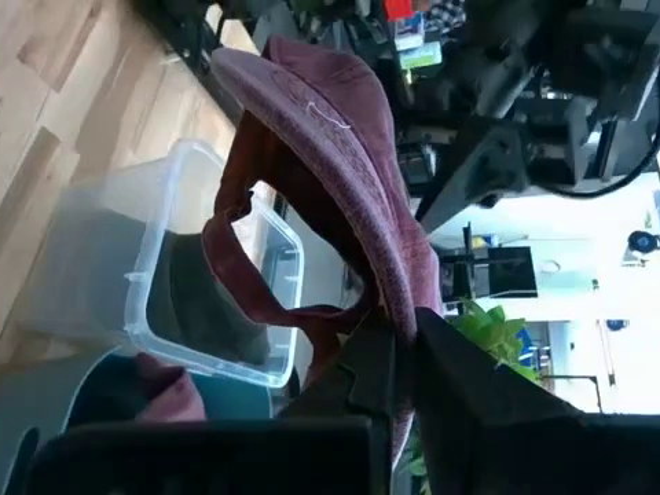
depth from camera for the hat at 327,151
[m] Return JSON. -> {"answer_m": 0.09}
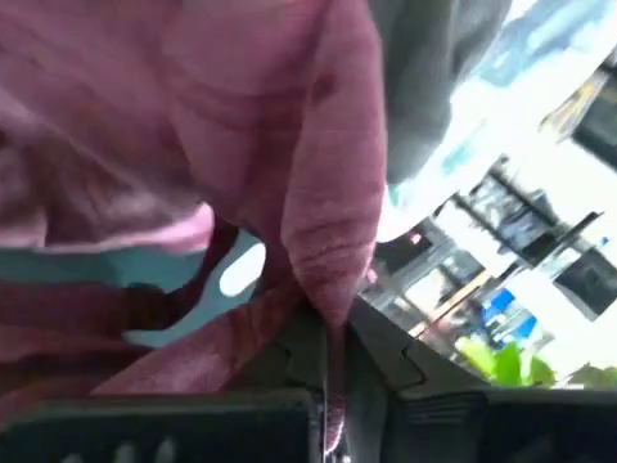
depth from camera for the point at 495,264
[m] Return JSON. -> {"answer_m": 3.41}
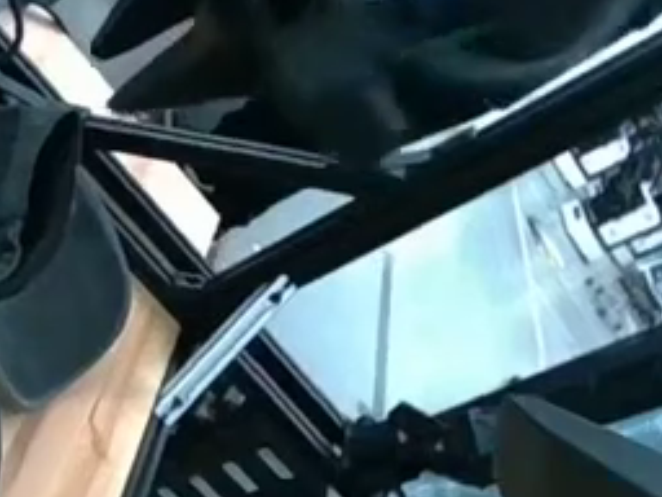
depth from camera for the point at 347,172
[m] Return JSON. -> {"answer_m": 0.66}
